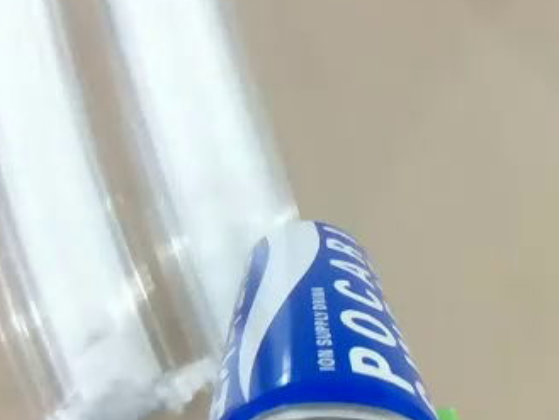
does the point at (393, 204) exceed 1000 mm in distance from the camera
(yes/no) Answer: no
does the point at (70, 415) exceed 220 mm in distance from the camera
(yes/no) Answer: yes
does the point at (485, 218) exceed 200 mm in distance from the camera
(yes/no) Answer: yes
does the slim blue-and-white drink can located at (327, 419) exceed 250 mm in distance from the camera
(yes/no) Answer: no
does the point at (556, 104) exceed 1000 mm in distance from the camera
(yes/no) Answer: no
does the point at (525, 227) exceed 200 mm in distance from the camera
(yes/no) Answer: yes
